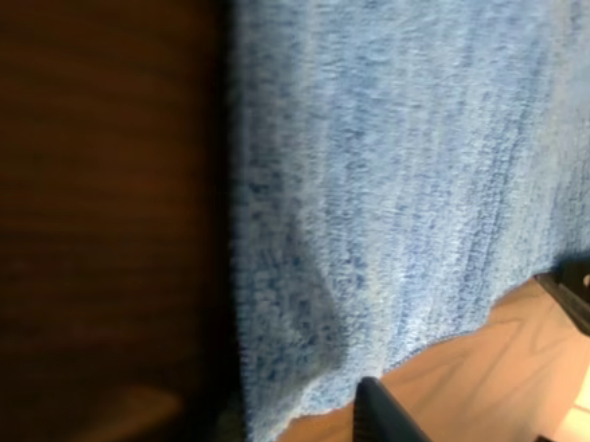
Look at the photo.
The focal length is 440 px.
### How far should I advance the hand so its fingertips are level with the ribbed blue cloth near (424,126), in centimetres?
5.1 centimetres

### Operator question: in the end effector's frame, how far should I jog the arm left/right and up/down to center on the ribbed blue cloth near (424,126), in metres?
Right by 0.036 metres, up by 0.048 metres

